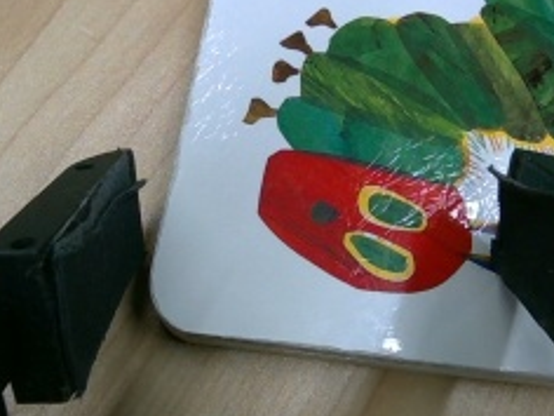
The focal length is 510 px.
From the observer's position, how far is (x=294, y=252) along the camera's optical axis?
3.87 inches

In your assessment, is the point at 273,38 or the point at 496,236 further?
the point at 273,38

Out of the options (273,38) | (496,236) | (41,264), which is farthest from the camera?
(273,38)

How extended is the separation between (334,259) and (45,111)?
71 millimetres

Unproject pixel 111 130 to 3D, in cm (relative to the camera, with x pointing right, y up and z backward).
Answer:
(-3.7, 1.7, -11.2)

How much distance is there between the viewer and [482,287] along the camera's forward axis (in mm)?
97

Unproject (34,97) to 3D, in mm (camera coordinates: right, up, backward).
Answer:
(-54, 25, -113)

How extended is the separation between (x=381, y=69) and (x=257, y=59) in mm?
28

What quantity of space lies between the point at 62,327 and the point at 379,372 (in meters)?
0.061

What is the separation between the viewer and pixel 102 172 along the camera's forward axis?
82mm

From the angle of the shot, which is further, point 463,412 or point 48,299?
point 463,412

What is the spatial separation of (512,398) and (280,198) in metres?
0.062

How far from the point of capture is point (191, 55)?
0.124m

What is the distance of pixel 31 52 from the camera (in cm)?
11.7

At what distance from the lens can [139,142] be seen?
0.112m

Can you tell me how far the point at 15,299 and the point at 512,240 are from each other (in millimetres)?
78

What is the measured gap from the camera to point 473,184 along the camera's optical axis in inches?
4.22

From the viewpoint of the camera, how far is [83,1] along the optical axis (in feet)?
0.411

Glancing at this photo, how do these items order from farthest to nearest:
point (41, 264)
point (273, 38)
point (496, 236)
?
point (273, 38)
point (496, 236)
point (41, 264)

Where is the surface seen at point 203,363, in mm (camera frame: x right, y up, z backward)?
(-14, -29, -97)

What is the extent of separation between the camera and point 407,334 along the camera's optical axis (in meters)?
0.096

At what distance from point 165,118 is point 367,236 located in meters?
0.053
